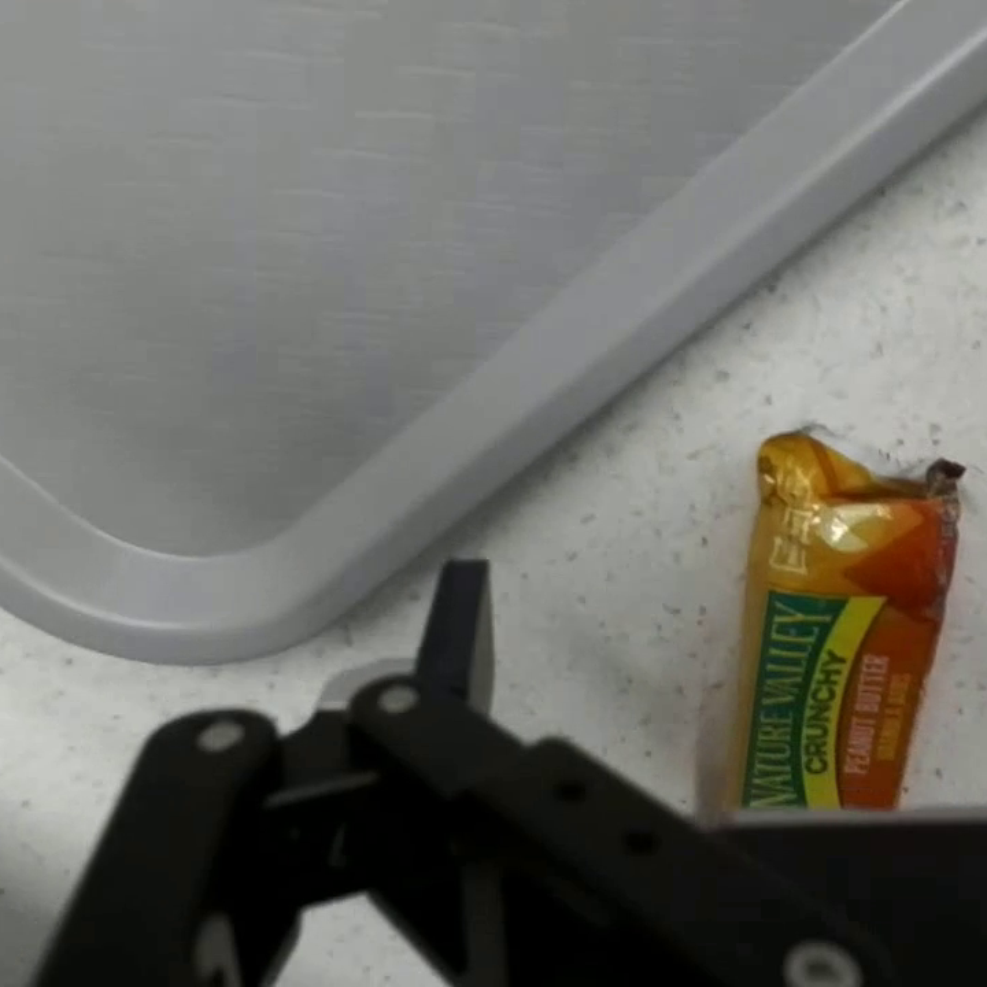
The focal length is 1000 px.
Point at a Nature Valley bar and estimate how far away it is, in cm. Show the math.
Pixel: (836, 657)
Endpoints: (743, 616), (938, 639)
Span in pixels = sqrt((938 - 743)**2 + (639 - 616)**2) = 196 px
Real span ~ 4.2 cm
Distance from the camera = focal length * real span / span in pixels = 1000 * 4.2 / 196 = 21.4 cm
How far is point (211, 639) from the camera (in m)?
0.225
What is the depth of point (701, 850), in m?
0.081
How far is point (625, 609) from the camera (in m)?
0.244
